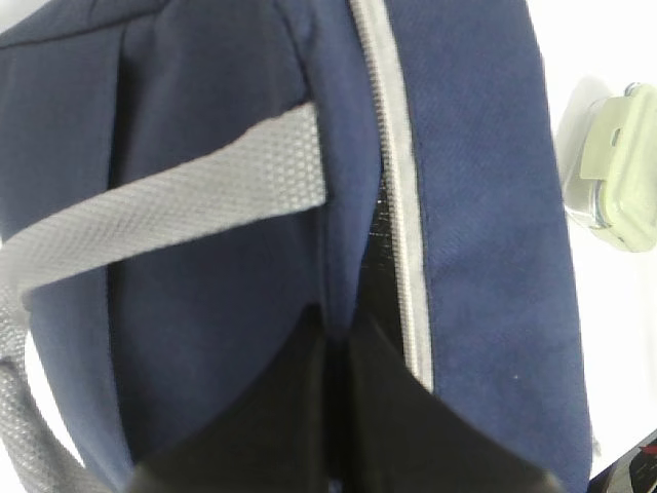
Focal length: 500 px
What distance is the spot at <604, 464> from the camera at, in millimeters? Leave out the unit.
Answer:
523
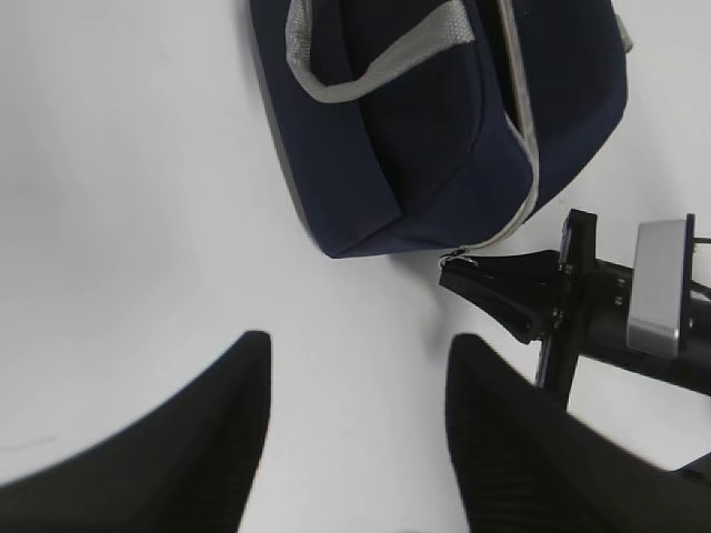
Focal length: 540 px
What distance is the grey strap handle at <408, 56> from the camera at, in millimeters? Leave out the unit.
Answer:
265
